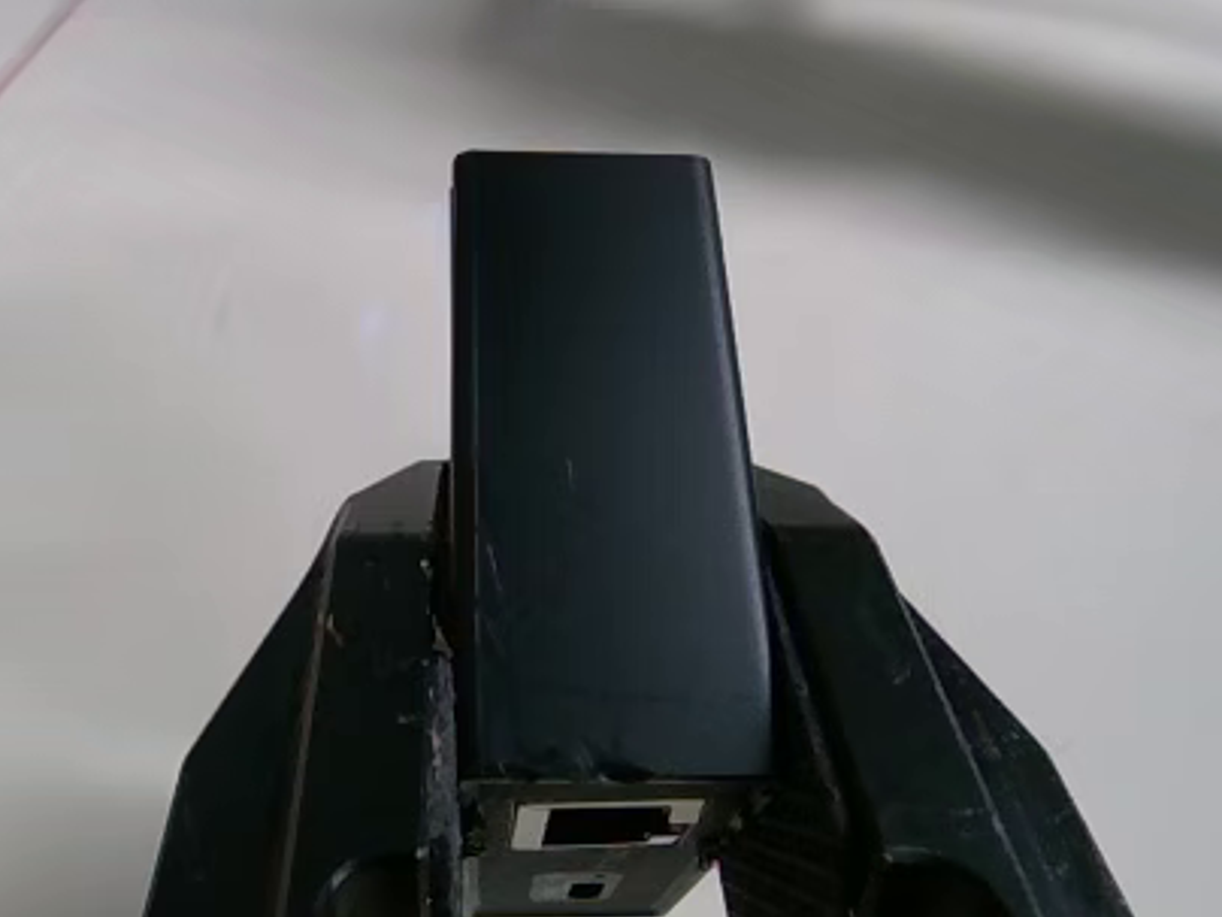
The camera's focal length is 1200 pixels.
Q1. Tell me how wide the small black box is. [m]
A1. ~0.018 metres.

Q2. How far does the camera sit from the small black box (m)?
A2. ~0.076 metres.

